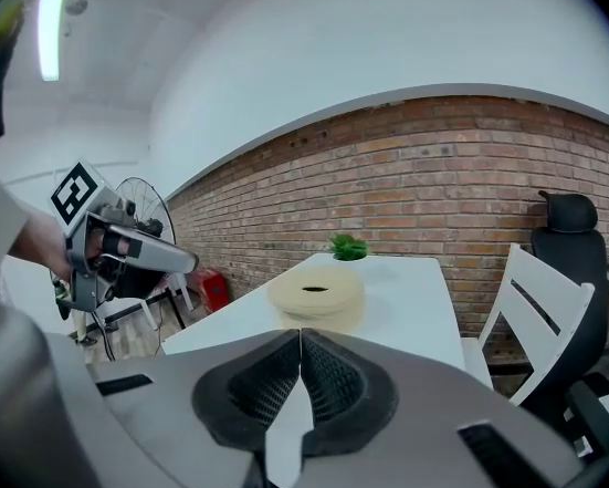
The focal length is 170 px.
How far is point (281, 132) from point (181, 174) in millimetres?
1220

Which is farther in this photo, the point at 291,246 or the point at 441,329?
the point at 291,246

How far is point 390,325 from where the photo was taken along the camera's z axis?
12.98 inches

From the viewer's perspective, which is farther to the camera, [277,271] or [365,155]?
[277,271]

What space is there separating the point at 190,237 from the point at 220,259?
718 millimetres

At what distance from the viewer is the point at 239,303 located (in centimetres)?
50.7

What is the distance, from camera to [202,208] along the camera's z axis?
1552 millimetres

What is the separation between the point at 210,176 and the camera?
1358 mm

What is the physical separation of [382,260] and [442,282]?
0.930 feet

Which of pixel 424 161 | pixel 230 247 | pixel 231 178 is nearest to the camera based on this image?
pixel 424 161

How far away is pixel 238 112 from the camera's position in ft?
2.747

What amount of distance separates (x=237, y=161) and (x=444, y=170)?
1283 mm

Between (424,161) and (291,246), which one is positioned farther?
(291,246)

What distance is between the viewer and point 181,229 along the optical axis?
200.5cm

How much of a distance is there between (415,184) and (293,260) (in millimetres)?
798

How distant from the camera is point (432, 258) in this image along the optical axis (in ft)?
2.058

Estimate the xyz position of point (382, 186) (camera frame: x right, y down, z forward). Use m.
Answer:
(0.360, -0.265, 0.711)

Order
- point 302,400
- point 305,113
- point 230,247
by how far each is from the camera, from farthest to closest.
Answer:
point 230,247, point 305,113, point 302,400

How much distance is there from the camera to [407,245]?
71.1cm

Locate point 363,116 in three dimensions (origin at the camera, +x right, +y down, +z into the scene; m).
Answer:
(0.279, -0.603, 0.665)

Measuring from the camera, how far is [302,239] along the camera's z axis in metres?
1.005

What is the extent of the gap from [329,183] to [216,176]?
1062 millimetres

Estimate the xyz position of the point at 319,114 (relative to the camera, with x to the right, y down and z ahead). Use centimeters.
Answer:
(7.4, -59.9, 66.5)
